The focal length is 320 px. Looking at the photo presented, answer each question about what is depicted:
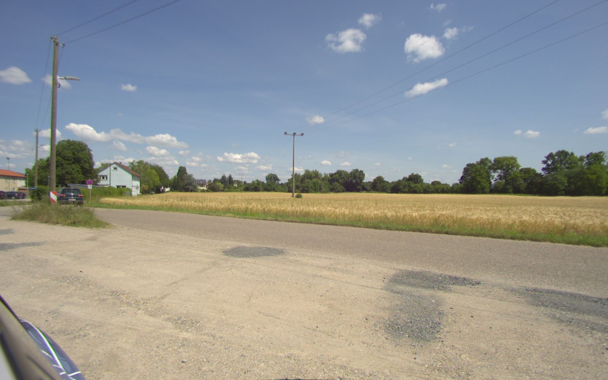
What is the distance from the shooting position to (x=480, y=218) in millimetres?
10971

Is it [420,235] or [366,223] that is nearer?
[420,235]

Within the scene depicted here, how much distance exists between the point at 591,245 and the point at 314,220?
8.46m

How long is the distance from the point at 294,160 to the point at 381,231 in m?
51.7

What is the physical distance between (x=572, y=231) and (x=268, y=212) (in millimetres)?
12082

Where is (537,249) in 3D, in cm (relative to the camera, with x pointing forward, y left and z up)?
(722, -544, -134)

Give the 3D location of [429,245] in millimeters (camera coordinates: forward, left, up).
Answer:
(7783, -3219, -1357)

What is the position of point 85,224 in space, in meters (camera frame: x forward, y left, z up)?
(12.18, 8.27, -1.34)

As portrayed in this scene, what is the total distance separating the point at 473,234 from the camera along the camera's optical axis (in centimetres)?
940

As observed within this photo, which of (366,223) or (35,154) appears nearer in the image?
(366,223)

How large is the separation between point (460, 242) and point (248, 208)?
11.7 metres

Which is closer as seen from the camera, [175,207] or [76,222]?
[76,222]

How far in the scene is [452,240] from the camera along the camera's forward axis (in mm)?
8512

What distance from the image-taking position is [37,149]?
40.3 m

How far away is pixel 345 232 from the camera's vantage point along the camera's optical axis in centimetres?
996

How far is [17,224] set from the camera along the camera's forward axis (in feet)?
42.4

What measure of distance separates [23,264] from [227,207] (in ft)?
41.4

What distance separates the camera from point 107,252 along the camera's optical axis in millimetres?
7465

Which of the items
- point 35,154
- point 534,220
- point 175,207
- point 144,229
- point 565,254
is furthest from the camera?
point 35,154

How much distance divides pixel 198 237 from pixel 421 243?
6353 mm

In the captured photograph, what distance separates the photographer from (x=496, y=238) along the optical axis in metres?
8.96

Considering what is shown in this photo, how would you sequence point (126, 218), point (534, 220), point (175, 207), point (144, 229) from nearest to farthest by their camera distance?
point (534, 220) → point (144, 229) → point (126, 218) → point (175, 207)

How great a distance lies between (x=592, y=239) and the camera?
798 centimetres
